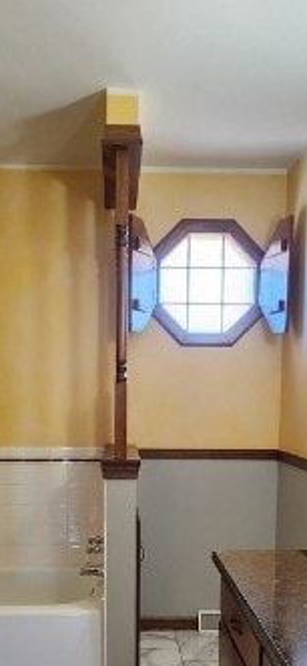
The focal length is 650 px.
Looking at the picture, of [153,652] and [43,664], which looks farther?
[153,652]

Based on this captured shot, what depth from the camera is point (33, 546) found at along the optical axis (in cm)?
348

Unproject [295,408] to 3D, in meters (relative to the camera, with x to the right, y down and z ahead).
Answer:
(0.74, 0.40, 3.35)

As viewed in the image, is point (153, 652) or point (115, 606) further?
point (153, 652)

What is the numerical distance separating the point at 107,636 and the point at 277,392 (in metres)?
1.71

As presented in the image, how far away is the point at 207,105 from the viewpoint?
119 inches

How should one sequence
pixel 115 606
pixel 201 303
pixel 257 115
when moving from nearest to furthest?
pixel 115 606, pixel 257 115, pixel 201 303

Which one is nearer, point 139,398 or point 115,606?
point 115,606

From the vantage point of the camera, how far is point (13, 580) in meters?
3.39

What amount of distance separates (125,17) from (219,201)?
1520 mm

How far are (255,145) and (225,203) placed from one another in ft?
1.28

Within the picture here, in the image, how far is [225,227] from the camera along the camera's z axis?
374 centimetres

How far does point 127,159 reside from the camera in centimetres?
286

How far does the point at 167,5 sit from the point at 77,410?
201 cm

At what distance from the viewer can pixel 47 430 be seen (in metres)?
3.60

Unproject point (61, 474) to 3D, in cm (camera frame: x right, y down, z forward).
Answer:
(-52, 81, 356)

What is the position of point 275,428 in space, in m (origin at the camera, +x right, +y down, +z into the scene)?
(0.70, 0.56, 3.67)

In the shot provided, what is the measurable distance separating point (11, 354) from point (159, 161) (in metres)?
1.29

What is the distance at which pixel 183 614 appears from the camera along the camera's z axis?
3.51m

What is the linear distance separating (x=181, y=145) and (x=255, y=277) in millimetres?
789

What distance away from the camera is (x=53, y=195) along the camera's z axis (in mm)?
3733

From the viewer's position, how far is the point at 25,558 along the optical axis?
3.46 m

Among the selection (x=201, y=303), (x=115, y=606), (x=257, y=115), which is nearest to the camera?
(x=115, y=606)
